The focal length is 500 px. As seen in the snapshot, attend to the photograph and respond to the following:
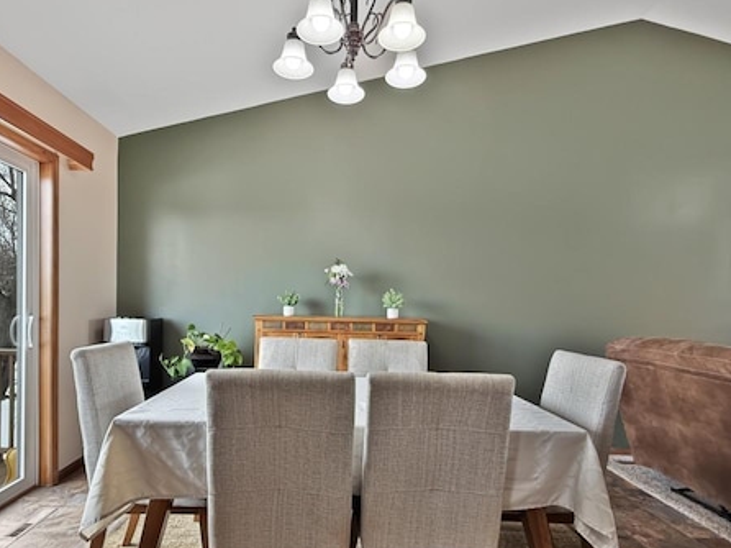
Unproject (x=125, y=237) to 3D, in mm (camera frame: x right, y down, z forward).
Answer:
(-1895, -285, 3805)

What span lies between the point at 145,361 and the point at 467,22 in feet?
10.6

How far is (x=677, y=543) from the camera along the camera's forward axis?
7.93ft

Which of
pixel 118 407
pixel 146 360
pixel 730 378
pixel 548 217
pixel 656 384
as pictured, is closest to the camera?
pixel 118 407

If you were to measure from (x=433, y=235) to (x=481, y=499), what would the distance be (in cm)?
273

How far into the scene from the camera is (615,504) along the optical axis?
287cm

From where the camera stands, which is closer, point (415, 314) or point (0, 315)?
point (0, 315)

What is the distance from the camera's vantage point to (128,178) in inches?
151

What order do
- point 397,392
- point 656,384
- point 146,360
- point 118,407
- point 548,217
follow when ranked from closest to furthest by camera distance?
point 397,392 < point 118,407 < point 656,384 < point 146,360 < point 548,217

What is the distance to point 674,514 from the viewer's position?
277 cm

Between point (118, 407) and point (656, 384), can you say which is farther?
point (656, 384)

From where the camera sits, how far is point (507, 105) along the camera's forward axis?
410 cm

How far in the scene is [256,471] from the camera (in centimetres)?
136

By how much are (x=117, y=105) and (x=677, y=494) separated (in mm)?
4326

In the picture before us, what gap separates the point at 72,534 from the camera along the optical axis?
221cm

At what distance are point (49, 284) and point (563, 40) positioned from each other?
411 centimetres

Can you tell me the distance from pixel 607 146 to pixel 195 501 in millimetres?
3914

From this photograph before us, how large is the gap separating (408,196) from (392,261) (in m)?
0.53

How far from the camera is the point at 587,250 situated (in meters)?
4.06

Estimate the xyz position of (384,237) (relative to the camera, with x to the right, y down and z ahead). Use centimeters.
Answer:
(13, -28, 395)

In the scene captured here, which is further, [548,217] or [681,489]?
[548,217]

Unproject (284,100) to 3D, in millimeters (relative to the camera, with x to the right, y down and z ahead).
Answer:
(-647, -1336, 3948)

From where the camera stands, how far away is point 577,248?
4.05 metres
